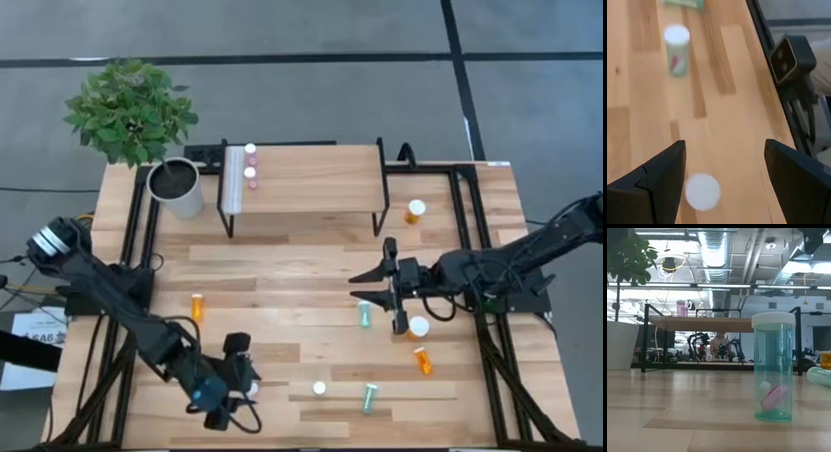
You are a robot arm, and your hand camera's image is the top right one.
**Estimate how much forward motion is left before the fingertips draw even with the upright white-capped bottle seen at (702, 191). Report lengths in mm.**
25

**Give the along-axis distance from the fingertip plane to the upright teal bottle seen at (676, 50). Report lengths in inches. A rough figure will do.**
5

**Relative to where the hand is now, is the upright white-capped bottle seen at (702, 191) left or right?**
left

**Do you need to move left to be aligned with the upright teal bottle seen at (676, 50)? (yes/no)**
Yes.

